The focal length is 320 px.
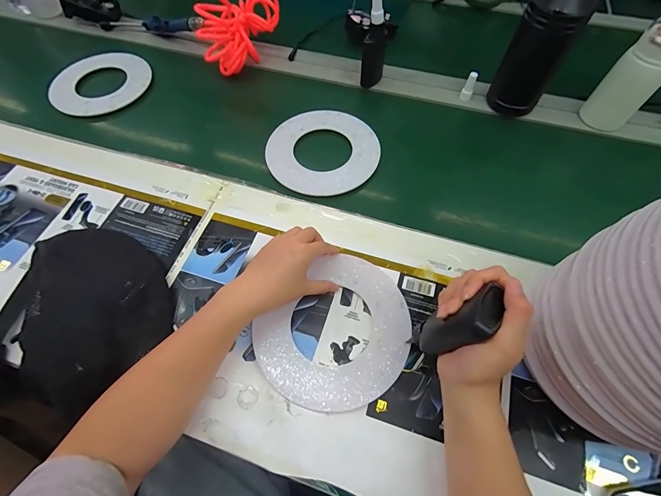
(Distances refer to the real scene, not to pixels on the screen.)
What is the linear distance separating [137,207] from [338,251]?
1.066ft

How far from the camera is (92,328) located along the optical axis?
0.389m

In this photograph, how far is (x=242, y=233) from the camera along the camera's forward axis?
472 mm

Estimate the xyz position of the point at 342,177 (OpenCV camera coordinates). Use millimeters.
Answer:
(20, -118, 527)

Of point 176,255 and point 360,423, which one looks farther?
point 176,255

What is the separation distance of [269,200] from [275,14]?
18.08 inches

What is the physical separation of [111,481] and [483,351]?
0.347m

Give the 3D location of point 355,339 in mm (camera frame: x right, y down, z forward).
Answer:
(31, 115, 398)

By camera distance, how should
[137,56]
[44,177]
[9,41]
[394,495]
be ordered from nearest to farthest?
[394,495] < [44,177] < [137,56] < [9,41]

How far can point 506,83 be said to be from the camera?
565 millimetres

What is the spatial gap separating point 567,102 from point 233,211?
65.1 centimetres

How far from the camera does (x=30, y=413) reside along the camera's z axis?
1.671 feet

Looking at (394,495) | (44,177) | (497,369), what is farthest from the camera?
(44,177)

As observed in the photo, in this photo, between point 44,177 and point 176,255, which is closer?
point 176,255

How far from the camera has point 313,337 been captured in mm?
400

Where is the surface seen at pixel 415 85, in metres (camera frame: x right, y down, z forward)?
(0.174, -0.331, 0.648)

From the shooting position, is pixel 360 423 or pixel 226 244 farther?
pixel 226 244

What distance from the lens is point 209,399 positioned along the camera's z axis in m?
0.366

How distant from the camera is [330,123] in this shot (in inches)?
22.77

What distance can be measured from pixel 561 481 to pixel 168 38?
3.411 ft

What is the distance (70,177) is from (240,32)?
409 mm

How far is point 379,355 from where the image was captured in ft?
1.254

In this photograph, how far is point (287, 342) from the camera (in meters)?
0.384
